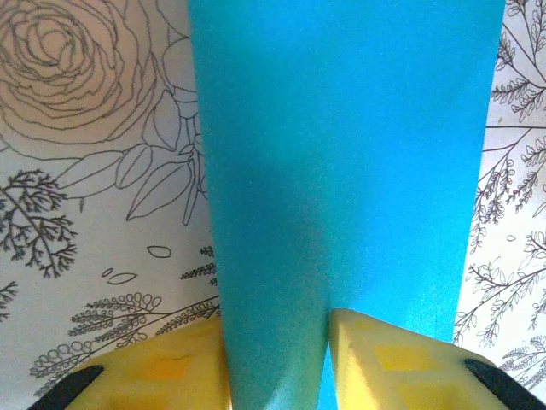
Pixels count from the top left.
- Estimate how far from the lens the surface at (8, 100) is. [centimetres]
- It's 6.1 centimetres away.
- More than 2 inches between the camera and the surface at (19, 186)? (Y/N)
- Y
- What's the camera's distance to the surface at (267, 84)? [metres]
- Approximately 0.074 metres.
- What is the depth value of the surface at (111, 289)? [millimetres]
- It's roughly 77 millimetres from the lens.
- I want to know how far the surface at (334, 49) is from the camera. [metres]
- That's 0.078 metres.
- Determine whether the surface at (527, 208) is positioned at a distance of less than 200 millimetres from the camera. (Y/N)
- Y
